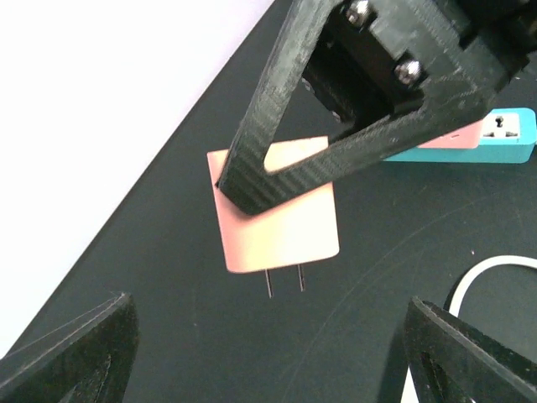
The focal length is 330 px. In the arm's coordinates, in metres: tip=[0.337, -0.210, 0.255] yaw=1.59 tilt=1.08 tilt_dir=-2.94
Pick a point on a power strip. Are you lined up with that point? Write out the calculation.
Power strip: pixel (508, 140)
Going straight down, the gripper lands at: (366, 392)
Gap right in the picture ≈ 0.176 m
Gap up in the picture ≈ 0.214 m
Picture right, in the arm's axes = (cos(yaw), sin(yaw)) = (cos(1.59), sin(1.59)) = (-0.019, 1.000)
Picture up, in the arm's axes = (-sin(yaw), cos(yaw)) = (-1.000, -0.019)
Move = gap right * picture right + gap up * picture up = 0.176 * (-0.019, 1.000) + 0.214 * (-1.000, -0.019) = (-0.217, 0.172) m
Goal = tip + move = (0.337, -0.210) + (-0.217, 0.172) = (0.120, -0.038) m
Length of the move = sqrt((-0.217)^2 + 0.172^2) = 0.277 m
Lined up (within 0.02 m)? 0.277 >= 0.02, so no
